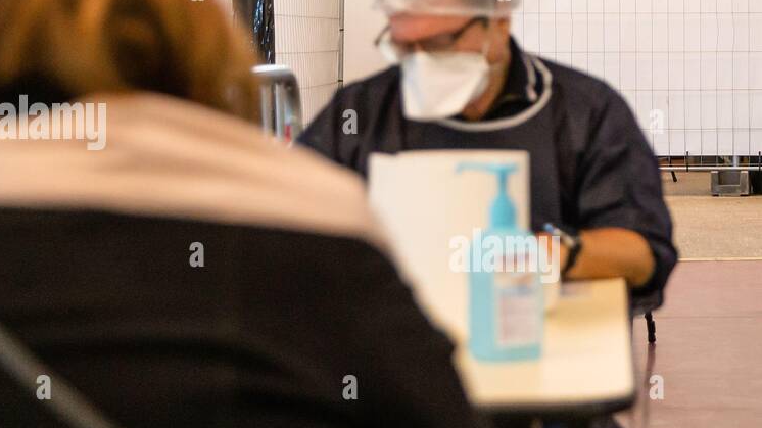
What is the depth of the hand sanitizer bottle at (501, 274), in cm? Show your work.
Edge pixels: (497, 162), (507, 362)
Physical size ≈ 22.5 cm
Apparent size = √((507 - 497)² + (362 - 162)²) = 200 px
Focal length ≈ 1510 px
Distance = focal length · physical size / apparent size = 1510 · 22.5 / 200 = 169.9 cm
